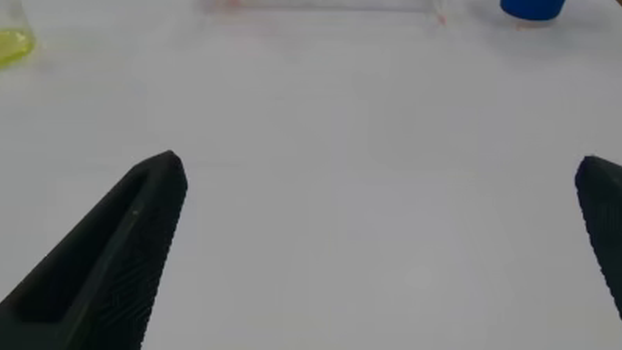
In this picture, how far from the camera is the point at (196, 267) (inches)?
11.1 in

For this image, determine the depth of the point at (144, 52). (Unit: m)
0.460 m

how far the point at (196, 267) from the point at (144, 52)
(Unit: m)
0.253 m

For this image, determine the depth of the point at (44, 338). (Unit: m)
0.080 m

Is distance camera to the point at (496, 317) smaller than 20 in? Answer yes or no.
Yes

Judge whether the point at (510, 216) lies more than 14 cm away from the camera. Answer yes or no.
Yes

